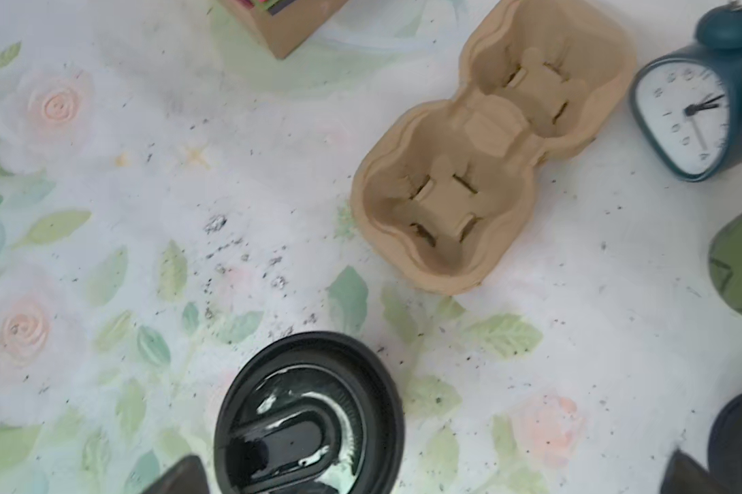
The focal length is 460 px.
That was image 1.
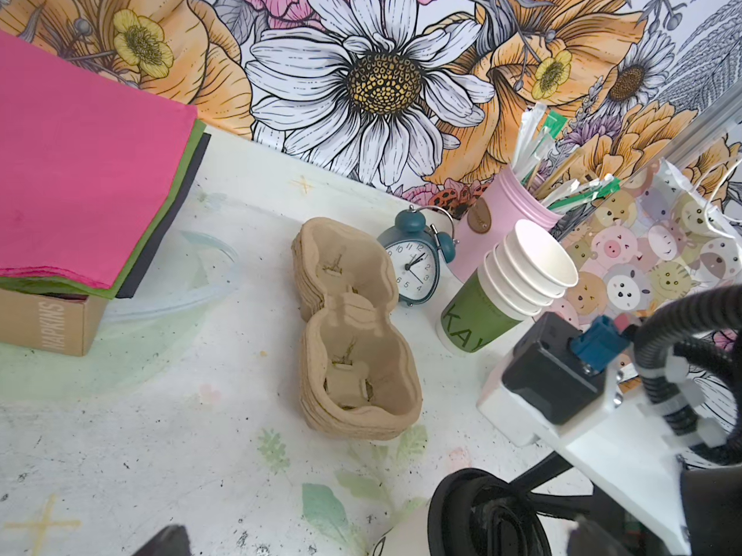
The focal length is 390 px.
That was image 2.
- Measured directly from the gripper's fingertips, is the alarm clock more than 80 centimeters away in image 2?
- no
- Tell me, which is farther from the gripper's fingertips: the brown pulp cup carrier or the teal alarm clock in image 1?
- the teal alarm clock
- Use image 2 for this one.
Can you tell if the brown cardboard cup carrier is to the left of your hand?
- yes
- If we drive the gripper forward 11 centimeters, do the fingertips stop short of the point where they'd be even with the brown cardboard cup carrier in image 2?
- yes
